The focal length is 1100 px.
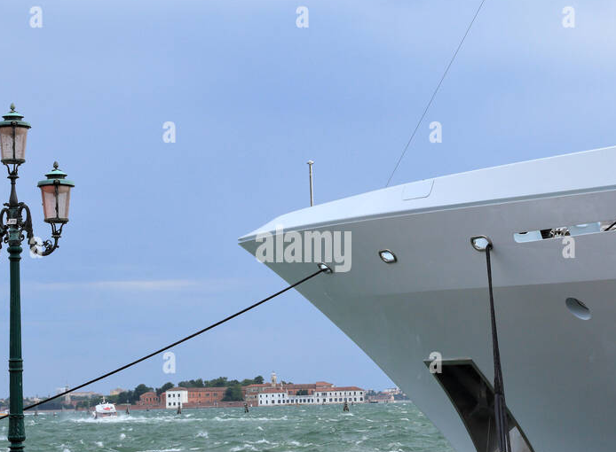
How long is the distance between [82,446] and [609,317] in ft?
188

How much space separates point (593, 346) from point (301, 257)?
358 centimetres

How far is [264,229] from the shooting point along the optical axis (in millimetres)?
12408

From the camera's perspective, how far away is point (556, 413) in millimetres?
10446

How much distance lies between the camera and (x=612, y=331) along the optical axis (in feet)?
31.1

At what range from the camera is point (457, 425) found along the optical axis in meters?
12.1

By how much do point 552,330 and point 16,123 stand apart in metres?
5.69

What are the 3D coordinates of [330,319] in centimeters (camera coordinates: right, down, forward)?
(27, 111, 1302)

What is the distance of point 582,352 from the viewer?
32.1 ft

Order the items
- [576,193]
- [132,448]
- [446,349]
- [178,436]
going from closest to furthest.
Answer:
[576,193]
[446,349]
[132,448]
[178,436]

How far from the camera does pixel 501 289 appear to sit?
32.7ft

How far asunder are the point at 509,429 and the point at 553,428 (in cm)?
45

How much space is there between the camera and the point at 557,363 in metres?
10.1

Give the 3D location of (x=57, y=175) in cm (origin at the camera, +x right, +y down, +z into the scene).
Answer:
(-260, -53, 1143)

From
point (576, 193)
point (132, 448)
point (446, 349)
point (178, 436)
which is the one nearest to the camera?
point (576, 193)

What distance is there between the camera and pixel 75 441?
233ft

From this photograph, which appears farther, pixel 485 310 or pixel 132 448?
pixel 132 448

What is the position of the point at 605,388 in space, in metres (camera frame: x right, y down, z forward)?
(2.68, 1.47, 9.85)

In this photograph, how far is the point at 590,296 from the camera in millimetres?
9358

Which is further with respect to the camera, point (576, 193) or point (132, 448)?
point (132, 448)

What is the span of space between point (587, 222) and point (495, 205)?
2.79ft

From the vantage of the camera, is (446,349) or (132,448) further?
(132,448)

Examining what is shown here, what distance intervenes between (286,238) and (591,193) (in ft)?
13.0
